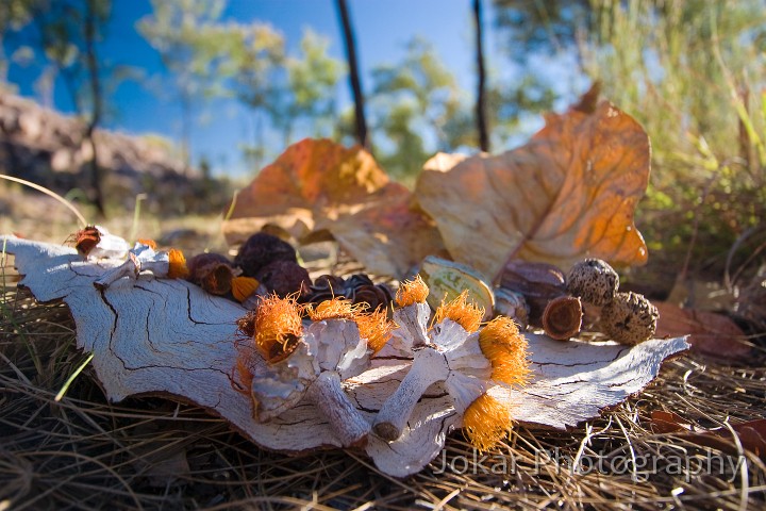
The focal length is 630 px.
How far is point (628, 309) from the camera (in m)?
0.275
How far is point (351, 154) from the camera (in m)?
0.421
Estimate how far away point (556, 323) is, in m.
0.277
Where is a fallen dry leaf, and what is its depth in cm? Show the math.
Location: (545, 196)
Opposite edges: (436, 221), (647, 170)
Size in the image = √((647 - 436)² + (221 - 170)²) = 217 px
Actual size ≈ 12.4 cm
Distance from the camera = focal length · actual size / size in the image = 630 · 12.4 / 217 = 36.0 cm
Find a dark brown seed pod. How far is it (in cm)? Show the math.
Location: (534, 285)
Opposite edges: (505, 265), (555, 297)
Size in the image = √((555 - 505)² + (297 - 265)²) = 59 px
Actual size ≈ 2.8 cm
Distance from the camera = focal length · actual size / size in the image = 630 · 2.8 / 59 = 29.9 cm
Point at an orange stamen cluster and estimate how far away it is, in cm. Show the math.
Location: (505, 350)
Opposite edges: (493, 319), (518, 384)
Size in the image = √((518 - 493)² + (384 - 319)²) = 70 px
Actual size ≈ 2.4 cm
Distance from the camera = focal length · actual size / size in the image = 630 · 2.4 / 70 = 21.6 cm
